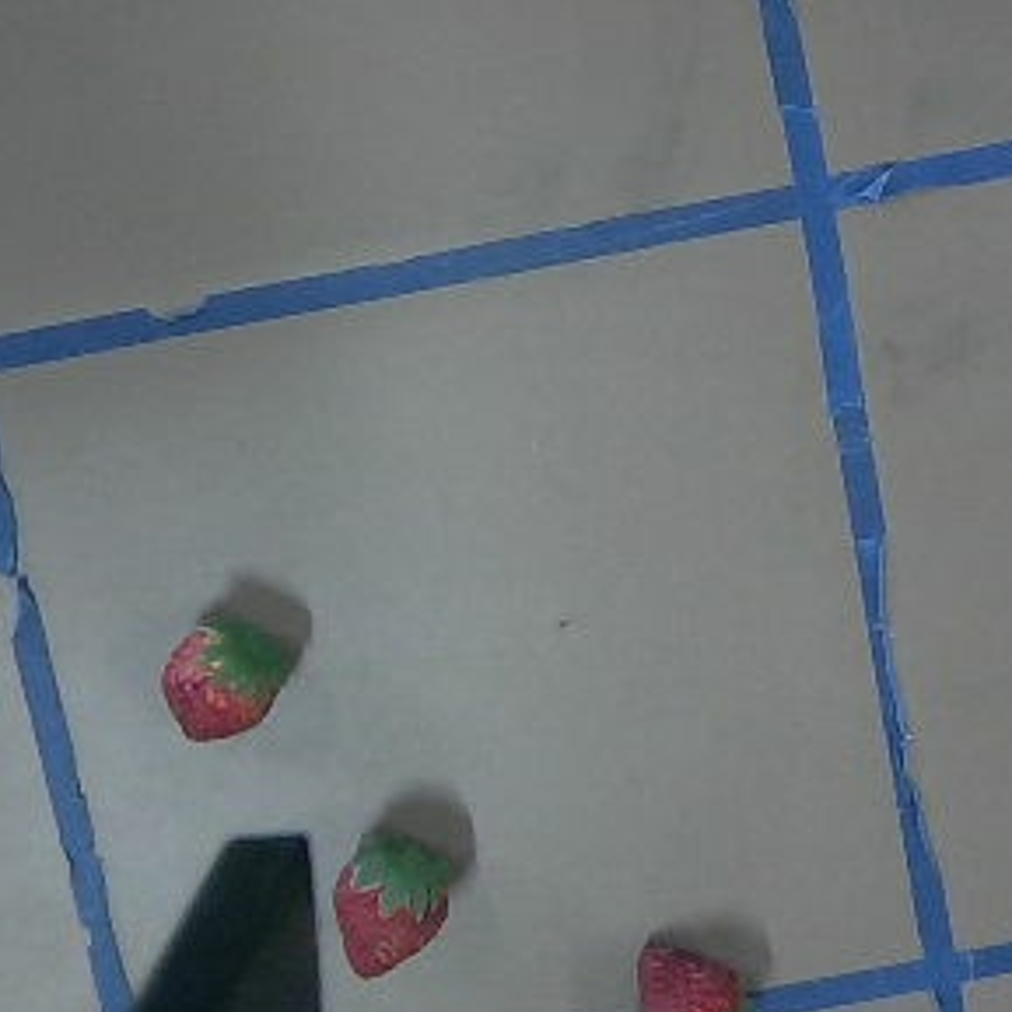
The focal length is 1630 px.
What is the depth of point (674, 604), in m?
0.469
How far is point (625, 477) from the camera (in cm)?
46.4
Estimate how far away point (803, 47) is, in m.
0.450
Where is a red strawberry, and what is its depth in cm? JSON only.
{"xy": [691, 999], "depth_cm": 46.0}
